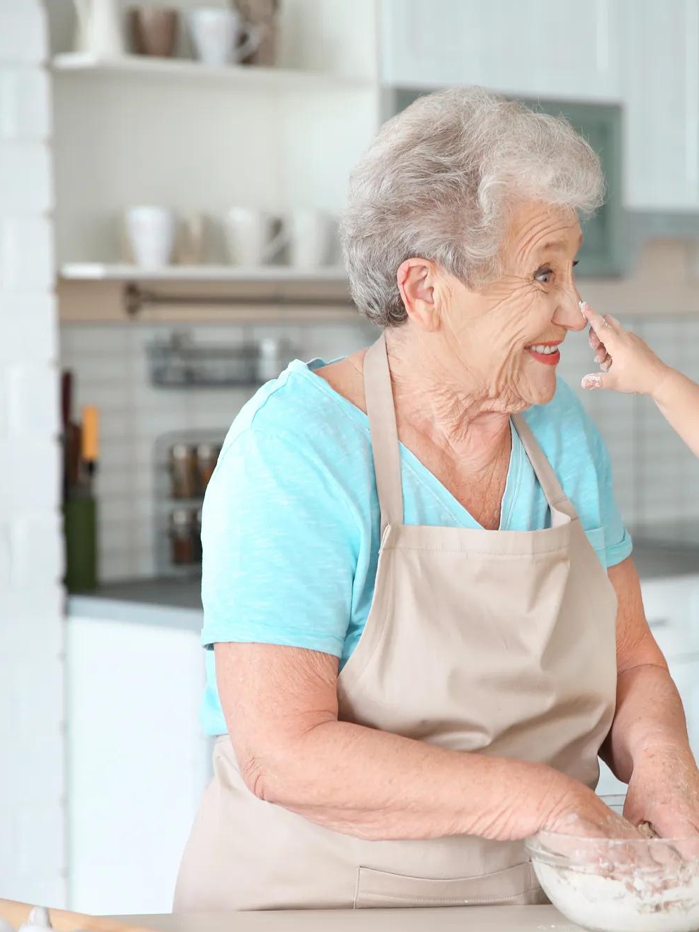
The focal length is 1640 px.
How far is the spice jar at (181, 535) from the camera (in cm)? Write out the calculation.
Edge pixels: (182, 504), (184, 566)
Actual size ≈ 12.6 cm
Apparent size = √((184 − 182)² + (566 − 504)²) = 62 px
Distance from the camera = focal length × actual size ÷ apparent size = 1640 × 12.6 ÷ 62 = 333.3 cm
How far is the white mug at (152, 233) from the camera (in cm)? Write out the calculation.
Edge pixels: (149, 205), (149, 268)
Actual size ≈ 11.9 cm
Apparent size = 268 − 205 = 63 px
Distance from the camera = focal length × actual size ÷ apparent size = 1640 × 11.9 ÷ 63 = 309.8 cm
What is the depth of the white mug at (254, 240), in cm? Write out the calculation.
Edge pixels: (223, 237), (285, 237)
Actual size ≈ 12.1 cm
Apparent size = 285 − 223 = 62 px
Distance from the camera = focal length × actual size ÷ apparent size = 1640 × 12.1 ÷ 62 = 320.1 cm
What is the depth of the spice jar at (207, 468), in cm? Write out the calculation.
Edge pixels: (204, 441), (204, 493)
Actual size ≈ 10.5 cm
Apparent size = 493 − 441 = 52 px
Distance from the camera = focal length × actual size ÷ apparent size = 1640 × 10.5 ÷ 52 = 331.2 cm
